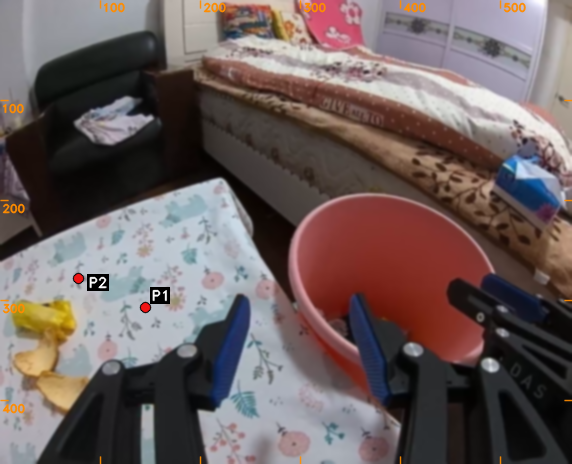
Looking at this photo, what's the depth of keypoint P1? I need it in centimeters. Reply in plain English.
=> That's 22.7 centimetres.
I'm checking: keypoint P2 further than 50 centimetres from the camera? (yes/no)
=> No
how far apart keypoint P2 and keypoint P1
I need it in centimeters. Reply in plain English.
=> ~11.0 centimetres
